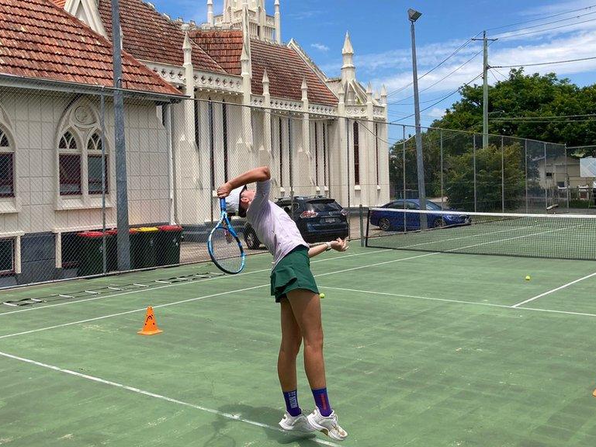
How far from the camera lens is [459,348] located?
8.59 metres

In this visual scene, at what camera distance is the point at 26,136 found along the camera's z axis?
16.6m

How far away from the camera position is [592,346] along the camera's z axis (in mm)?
8631

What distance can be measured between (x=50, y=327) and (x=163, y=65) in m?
19.5

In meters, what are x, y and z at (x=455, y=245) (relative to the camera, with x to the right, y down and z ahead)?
(5.05, 0.71, 22.41)

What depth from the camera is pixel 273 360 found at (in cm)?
815

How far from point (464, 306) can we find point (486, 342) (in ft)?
8.66

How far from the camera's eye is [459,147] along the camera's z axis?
30.2m

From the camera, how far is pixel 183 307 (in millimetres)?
11786

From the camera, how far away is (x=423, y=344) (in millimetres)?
8829

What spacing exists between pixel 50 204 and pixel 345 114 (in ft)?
86.2

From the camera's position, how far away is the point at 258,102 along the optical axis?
112ft

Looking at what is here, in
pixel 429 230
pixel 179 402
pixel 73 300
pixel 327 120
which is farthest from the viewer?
pixel 327 120

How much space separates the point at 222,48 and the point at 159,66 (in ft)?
23.3

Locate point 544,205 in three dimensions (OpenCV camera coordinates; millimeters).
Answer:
(13524, -1002, 38357)

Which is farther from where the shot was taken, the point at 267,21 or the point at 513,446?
the point at 267,21

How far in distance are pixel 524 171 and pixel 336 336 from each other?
28.6 m

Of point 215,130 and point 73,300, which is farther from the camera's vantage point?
point 215,130

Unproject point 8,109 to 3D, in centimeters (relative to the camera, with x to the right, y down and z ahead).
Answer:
(-675, -265, 1614)

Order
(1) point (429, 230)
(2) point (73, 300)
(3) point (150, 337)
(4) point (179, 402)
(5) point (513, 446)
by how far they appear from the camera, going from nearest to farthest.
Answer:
(5) point (513, 446) → (4) point (179, 402) → (3) point (150, 337) → (2) point (73, 300) → (1) point (429, 230)

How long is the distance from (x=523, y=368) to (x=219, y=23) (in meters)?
64.6

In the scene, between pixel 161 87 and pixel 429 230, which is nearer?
pixel 161 87

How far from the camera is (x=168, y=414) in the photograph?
623 cm
